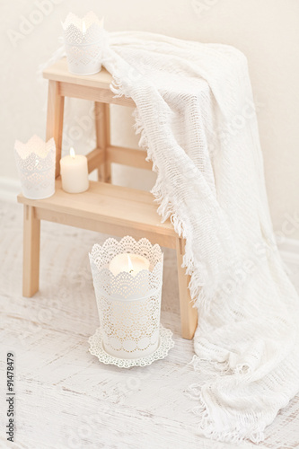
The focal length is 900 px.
Checking: how far is the wooden step stool at x=101, y=193 from the white pillar candle at x=74, y=172? Answer: about 9 centimetres
I'd like the distance from the camera to the white lace doily. Answer: about 207 centimetres
Now find how far the spot at x=7, y=160 is from the white lace doily at x=131, y=362. Answer: about 94 centimetres
Would you say the spot at x=7, y=160 is behind the spot at x=165, y=2, depth-wise, from the camera's view? True or false? Answer: true
how far away is the wooden step stool from the camera in this shot Answer: about 223 centimetres
From this vantage point, how far off is the white pillar candle at x=74, y=172? Answer: about 220 centimetres
